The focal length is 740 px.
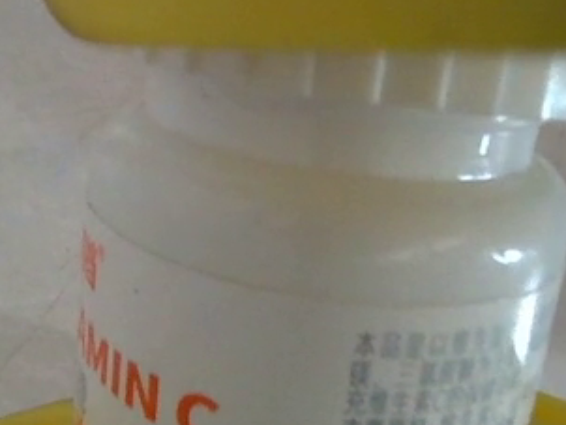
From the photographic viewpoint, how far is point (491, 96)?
0.190ft

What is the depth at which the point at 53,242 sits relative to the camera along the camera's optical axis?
0.322 m

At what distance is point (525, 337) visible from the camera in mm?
65

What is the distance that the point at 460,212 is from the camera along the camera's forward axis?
0.059 m

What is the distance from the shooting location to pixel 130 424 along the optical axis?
0.065 m

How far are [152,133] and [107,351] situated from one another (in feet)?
0.064

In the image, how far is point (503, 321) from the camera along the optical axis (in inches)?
2.41

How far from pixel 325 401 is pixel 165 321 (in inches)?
0.56

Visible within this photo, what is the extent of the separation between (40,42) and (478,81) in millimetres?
340

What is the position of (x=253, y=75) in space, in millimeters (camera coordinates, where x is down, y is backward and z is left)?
(-11, -57, 2)

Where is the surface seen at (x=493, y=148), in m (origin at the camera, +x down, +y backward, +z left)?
(-0.005, -0.061, -0.017)

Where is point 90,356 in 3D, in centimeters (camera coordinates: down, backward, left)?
(1.3, -6.9, 1.8)

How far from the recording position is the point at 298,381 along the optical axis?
0.190ft

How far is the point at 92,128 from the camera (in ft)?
1.132

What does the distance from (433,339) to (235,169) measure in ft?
0.067

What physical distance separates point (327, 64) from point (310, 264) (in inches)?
0.59

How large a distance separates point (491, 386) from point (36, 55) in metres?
0.337

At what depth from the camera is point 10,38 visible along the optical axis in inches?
14.08
